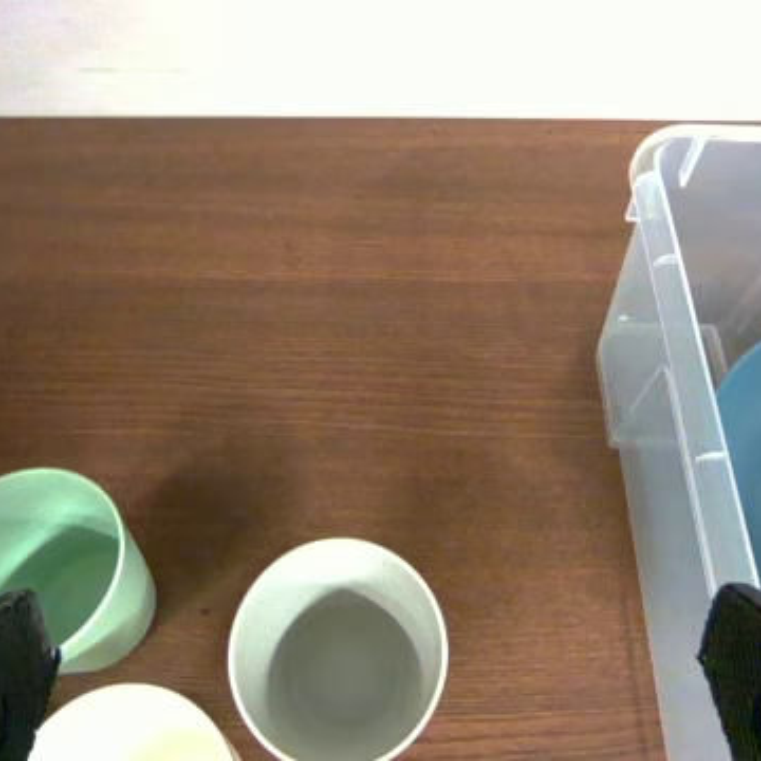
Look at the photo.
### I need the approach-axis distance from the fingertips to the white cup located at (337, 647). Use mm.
159 millimeters

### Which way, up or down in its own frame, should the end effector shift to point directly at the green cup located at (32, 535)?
Down

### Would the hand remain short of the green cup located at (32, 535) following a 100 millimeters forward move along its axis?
Yes

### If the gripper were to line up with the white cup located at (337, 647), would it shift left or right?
Left

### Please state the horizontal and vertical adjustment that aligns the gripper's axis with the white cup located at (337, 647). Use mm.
Left 21 millimeters / down 177 millimeters

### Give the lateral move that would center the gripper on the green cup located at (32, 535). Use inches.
Left 6 inches

